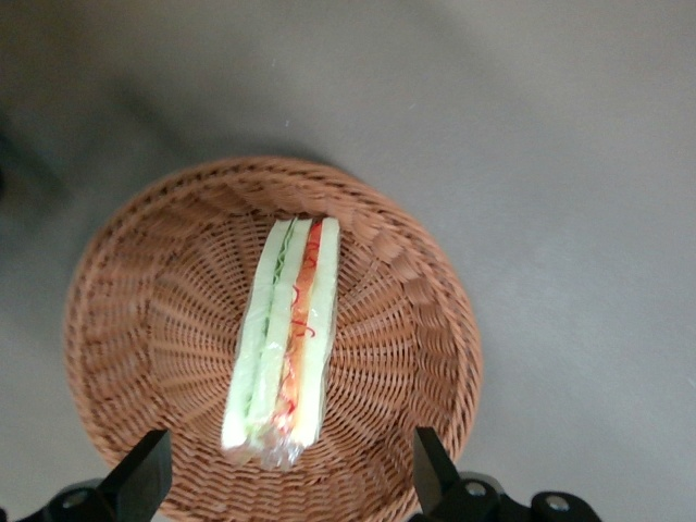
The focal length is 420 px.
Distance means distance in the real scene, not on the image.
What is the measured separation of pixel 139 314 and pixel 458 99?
290 mm

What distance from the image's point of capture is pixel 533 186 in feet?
1.00

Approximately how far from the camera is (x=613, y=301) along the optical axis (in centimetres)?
31.8

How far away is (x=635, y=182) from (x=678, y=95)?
6.1 centimetres

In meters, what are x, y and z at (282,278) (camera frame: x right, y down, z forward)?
(-0.042, 0.008, 0.257)

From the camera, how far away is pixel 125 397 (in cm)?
32.6

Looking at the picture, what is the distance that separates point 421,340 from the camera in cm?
32.0

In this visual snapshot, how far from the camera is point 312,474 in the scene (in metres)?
0.35

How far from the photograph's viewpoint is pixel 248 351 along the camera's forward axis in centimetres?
23.3

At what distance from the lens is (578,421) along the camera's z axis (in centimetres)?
34.1

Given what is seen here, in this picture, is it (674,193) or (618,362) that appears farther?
(618,362)

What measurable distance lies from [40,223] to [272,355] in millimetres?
247

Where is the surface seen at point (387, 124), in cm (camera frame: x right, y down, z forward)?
(2.6, -10.2, 30.3)

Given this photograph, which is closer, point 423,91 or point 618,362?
point 423,91

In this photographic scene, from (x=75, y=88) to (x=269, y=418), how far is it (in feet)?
0.93

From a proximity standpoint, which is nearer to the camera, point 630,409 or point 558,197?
point 558,197

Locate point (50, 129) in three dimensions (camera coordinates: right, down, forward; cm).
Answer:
(-23.0, -10.4, 32.0)

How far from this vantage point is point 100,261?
28.3 cm

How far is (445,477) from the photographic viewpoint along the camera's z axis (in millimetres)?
113

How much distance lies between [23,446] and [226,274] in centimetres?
26.6

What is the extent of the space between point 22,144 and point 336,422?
328 millimetres
